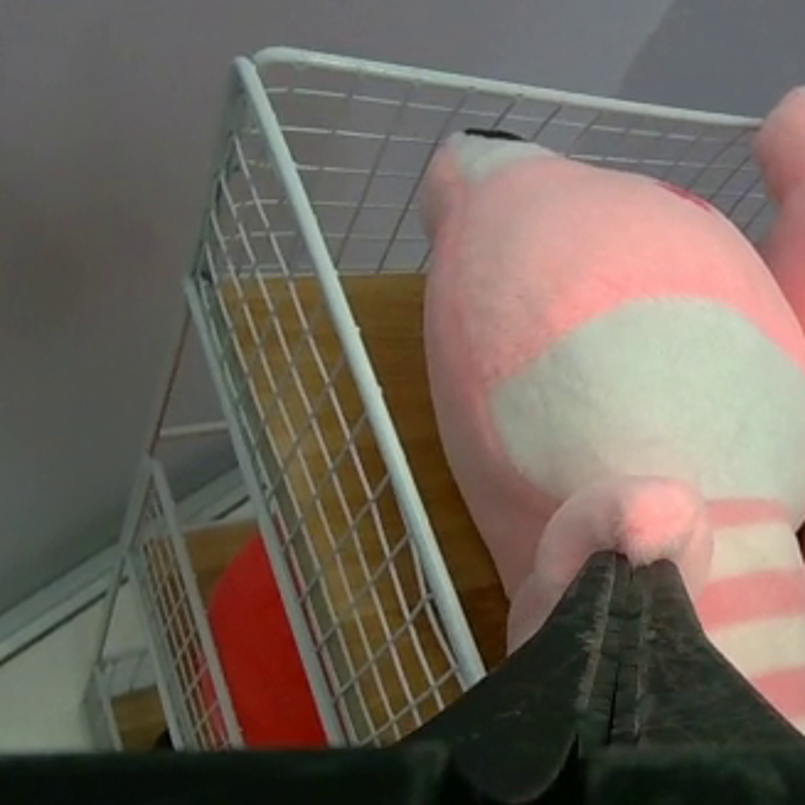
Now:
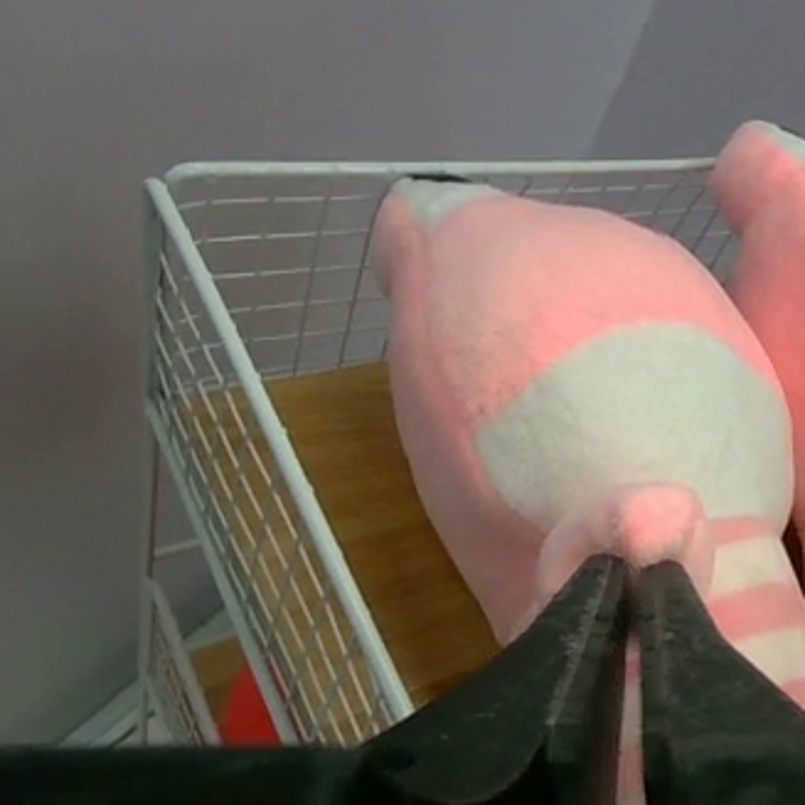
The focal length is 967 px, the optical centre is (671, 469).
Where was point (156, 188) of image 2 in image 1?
[245, 67]
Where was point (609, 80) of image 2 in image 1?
[651, 18]
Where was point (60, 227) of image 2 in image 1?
[104, 92]
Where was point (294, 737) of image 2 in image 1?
[306, 631]
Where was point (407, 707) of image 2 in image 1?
[452, 617]
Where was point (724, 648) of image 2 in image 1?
on the gripper
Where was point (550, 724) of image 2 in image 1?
on the gripper
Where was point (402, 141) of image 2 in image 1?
[445, 52]
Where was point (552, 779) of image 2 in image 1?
on the gripper
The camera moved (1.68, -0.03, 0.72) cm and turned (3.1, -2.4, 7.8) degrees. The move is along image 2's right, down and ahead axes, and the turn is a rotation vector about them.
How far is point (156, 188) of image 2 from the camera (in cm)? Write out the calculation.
Same point in image 1: (245, 67)
Lens distortion: small
With the camera's turn undone = (245, 67) rotated by (-3.1, 2.4, -7.8) degrees = (255, 190)
Parallax in x = 255 - 156 = 99 px
Pixels from centre = 255 - 671 = -416 px
Depth = (focal length * move right - pixels from centre * move ahead) / parallax = (967 * 1.68 - (-416) * 0.72) / 99 = (1624.56 - (-299.52)) / 99 = 1924.08 / 99 = 19.4 cm
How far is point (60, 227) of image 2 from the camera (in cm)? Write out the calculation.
Same point in image 1: (104, 92)
Lens distortion: too large to triangulate
Depth: about 29.8 cm
